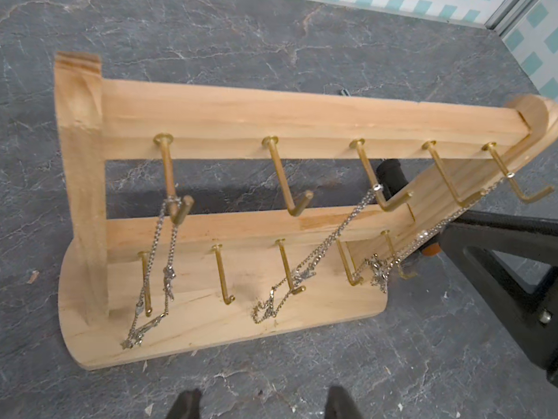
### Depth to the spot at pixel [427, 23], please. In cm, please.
About 62.8 cm.

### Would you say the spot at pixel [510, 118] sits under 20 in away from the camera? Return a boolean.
true

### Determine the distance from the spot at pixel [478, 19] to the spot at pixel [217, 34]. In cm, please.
About 56.9 cm.

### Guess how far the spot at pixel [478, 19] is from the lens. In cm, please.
74.7 cm from the camera.

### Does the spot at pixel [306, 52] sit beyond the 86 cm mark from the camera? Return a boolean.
false

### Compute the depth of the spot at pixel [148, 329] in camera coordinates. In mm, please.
The camera is 252 mm from the spot at pixel [148, 329].

